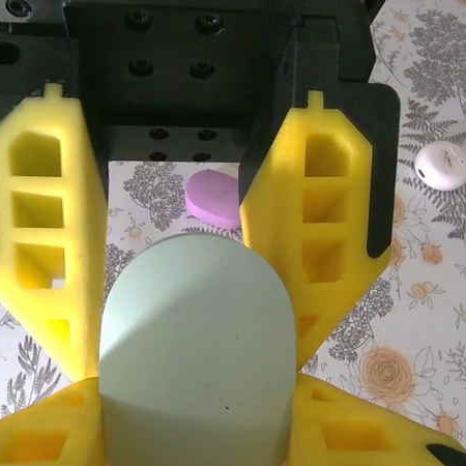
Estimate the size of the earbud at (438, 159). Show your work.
Actual size ~ 4.7 cm
Opposite edges: (425, 146), (462, 184)
Size in the image = sqrt((462 - 425)**2 + (184 - 146)**2) = 53 px
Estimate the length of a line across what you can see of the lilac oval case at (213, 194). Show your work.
Actual size ~ 4.5 cm
Opposite edges: (213, 171), (213, 225)
Size in the image = 225 - 171 = 54 px
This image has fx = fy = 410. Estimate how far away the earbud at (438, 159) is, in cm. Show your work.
Depth = focal length * actual size / size in the image = 410 * 4.7 / 53 = 36.4 cm
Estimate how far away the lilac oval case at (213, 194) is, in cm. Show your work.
Depth = focal length * actual size / size in the image = 410 * 4.5 / 54 = 34.2 cm
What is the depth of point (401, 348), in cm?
31.9
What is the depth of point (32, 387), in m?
0.292
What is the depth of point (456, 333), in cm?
32.6
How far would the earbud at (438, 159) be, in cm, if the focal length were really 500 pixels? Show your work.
Depth = focal length * actual size / size in the image = 500 * 4.7 / 53 = 44.3 cm
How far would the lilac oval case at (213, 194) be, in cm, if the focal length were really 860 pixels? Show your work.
Depth = focal length * actual size / size in the image = 860 * 4.5 / 54 = 71.7 cm
